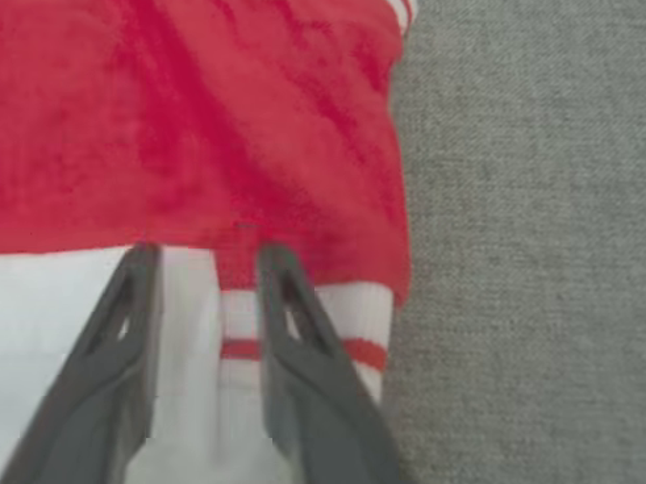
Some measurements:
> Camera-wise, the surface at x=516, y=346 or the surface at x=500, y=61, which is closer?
the surface at x=516, y=346
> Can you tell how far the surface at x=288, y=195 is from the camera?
4.3 inches
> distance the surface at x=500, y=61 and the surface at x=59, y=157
3.6 inches
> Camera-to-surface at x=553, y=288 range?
4.8 inches
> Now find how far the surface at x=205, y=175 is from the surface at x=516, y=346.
2.4 inches
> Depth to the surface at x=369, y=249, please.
4.1 inches
